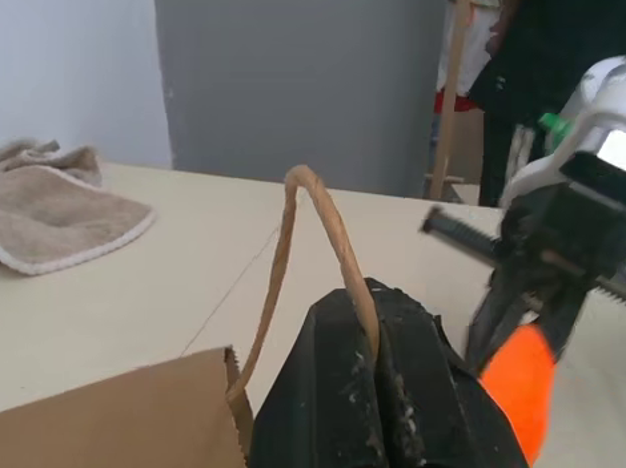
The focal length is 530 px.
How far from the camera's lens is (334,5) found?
890mm

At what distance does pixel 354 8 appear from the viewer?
0.893m

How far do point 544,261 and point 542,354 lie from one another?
36 mm

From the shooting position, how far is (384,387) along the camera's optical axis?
0.209 feet

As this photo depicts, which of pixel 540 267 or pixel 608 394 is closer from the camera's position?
pixel 540 267

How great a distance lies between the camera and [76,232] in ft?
1.813

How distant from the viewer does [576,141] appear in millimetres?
179

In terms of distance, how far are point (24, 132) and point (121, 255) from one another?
29.1cm

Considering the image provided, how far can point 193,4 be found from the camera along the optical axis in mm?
903

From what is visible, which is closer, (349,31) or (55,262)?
(55,262)

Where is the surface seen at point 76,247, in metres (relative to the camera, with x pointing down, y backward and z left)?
(0.015, -0.533, 0.239)

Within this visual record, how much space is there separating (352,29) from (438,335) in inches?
35.87

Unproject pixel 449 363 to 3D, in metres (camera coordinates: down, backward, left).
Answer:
(0.017, -0.066, -0.017)

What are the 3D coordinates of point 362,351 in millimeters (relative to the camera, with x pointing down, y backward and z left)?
(15, -66, -6)

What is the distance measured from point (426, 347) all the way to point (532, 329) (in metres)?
0.157

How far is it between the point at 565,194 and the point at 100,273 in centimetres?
43.8

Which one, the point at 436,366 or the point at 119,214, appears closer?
the point at 436,366

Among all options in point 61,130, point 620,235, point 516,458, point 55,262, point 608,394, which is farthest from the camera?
point 61,130

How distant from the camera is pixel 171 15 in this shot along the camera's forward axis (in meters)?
0.913

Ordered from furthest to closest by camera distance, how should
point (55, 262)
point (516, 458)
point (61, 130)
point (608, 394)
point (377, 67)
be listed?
1. point (377, 67)
2. point (61, 130)
3. point (55, 262)
4. point (608, 394)
5. point (516, 458)

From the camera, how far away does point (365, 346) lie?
0.067 meters

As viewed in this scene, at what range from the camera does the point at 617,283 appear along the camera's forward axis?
7.89 inches
